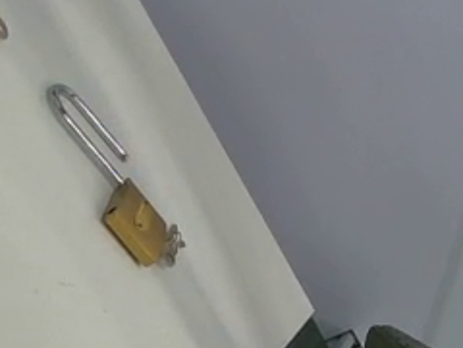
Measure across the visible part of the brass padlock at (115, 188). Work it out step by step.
Real size ≈ 15.2 cm
Endpoints: (49, 87), (167, 266)
Apparent size = √((167 - 49)² + (266 - 87)²) = 214 px
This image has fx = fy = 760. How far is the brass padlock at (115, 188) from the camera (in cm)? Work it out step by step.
Distance = focal length · real size / apparent size = 760 · 15.2 / 214 = 54.0 cm
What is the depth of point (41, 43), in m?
0.557
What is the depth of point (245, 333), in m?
0.610
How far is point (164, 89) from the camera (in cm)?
72.8
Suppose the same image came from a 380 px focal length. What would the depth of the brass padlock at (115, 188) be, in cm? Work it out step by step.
Distance = focal length · real size / apparent size = 380 · 15.2 / 214 = 27.0 cm
